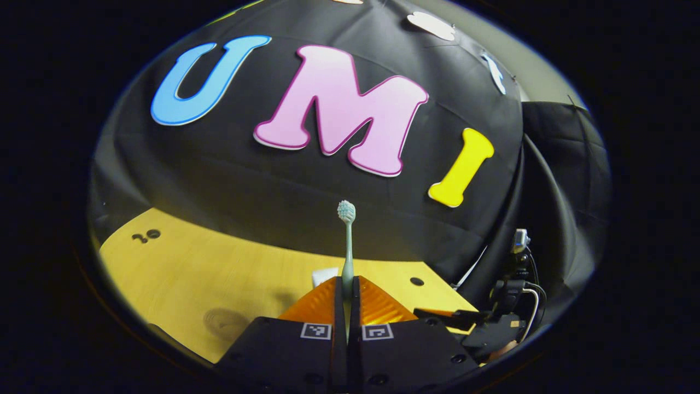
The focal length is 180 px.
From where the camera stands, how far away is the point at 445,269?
2.295ft

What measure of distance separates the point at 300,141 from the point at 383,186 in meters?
0.240

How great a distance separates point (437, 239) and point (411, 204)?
23.6cm

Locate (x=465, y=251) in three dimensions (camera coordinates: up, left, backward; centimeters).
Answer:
(-27.5, -56.0, -67.5)

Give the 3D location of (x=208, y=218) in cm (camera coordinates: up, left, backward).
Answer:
(-5.4, 39.1, -36.9)

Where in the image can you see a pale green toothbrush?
(348, 241)

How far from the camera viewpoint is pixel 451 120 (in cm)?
40.5

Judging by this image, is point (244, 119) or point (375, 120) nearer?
point (244, 119)

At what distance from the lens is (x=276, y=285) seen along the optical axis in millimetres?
329

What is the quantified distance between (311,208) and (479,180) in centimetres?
59.7

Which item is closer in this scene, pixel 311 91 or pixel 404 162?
pixel 311 91

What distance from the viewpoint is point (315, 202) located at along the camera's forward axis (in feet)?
1.393

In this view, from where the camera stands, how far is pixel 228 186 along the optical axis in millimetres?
345

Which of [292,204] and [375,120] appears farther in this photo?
[292,204]

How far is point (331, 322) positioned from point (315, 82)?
42.4cm

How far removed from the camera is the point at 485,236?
0.666m

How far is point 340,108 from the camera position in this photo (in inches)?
13.12

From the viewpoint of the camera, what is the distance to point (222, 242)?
0.391 metres
